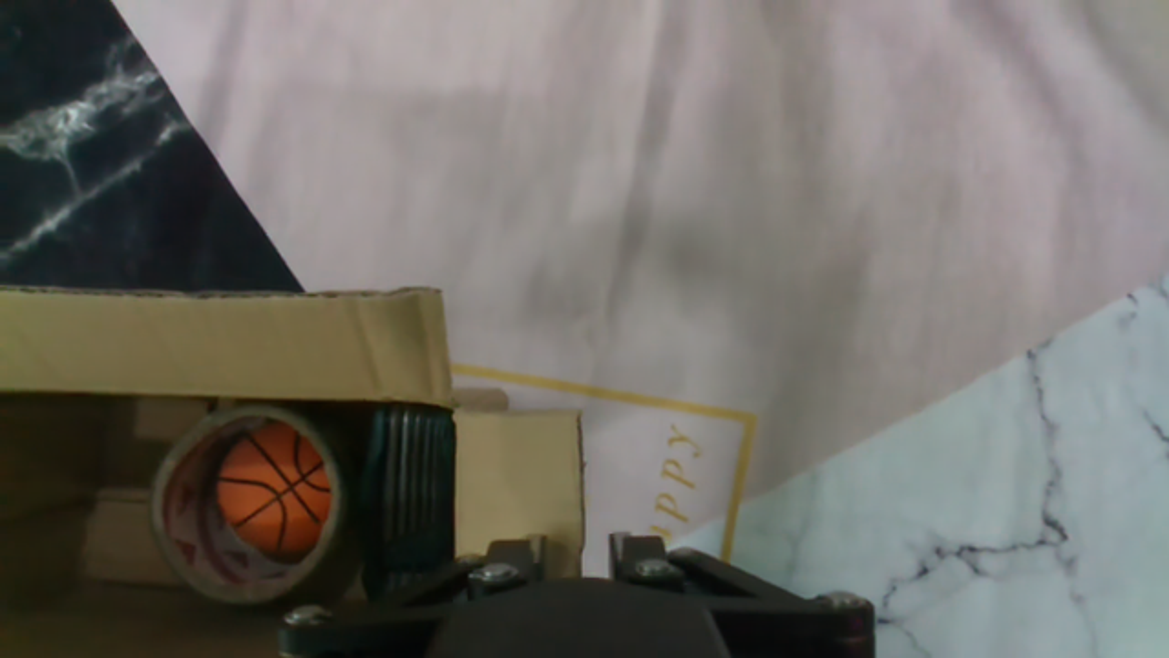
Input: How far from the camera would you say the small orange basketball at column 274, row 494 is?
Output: Roughly 36.1 cm.
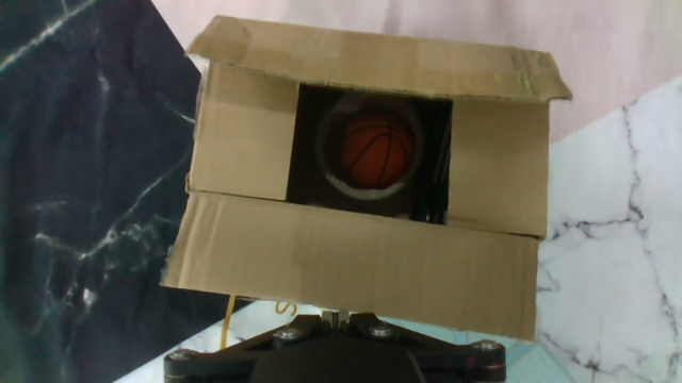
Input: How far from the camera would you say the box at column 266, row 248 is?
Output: Roughly 27.0 cm.
